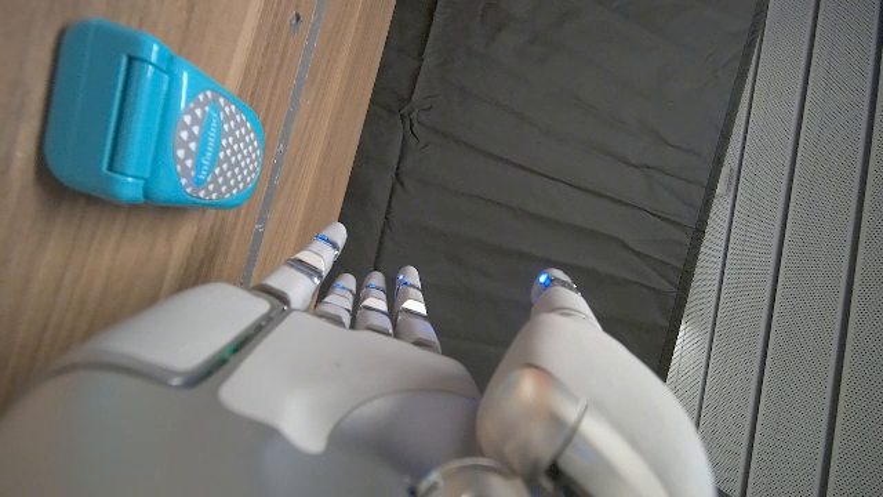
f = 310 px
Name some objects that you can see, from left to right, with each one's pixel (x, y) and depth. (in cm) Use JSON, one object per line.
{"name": "teal plastic clip", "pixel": [130, 119], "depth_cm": 9.7}
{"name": "black fabric sheet", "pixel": [502, 142], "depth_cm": 67.9}

